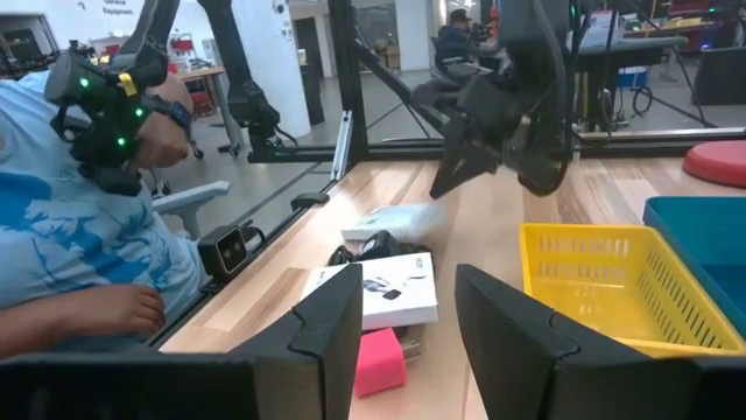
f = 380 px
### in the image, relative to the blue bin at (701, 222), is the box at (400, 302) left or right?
Left

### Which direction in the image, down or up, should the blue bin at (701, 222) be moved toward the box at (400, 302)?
Down

